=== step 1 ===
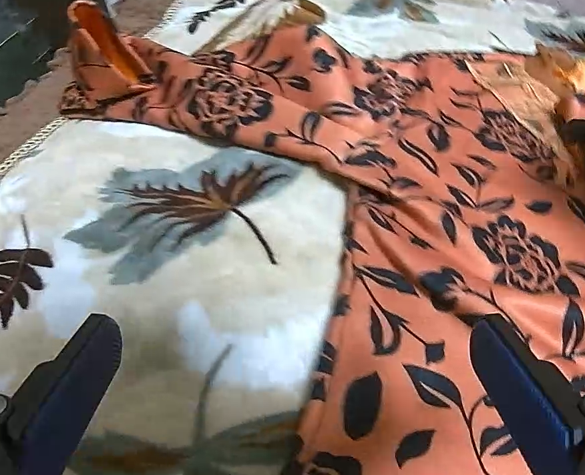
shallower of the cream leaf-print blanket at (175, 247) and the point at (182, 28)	The cream leaf-print blanket at (175, 247).
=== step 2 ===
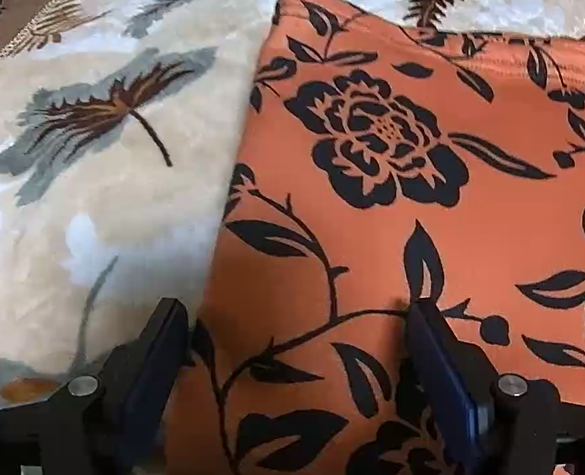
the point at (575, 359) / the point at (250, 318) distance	10.7 cm.
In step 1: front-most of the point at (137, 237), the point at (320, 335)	The point at (320, 335).
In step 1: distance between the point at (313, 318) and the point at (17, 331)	18.2 cm.
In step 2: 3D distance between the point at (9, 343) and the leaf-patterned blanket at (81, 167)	9.8 cm.
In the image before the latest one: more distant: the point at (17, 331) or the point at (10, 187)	The point at (10, 187).
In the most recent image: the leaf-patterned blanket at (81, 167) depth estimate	19.3 cm.
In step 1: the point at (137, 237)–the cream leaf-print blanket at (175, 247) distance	3.0 cm.
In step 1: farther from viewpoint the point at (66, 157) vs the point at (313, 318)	The point at (66, 157).
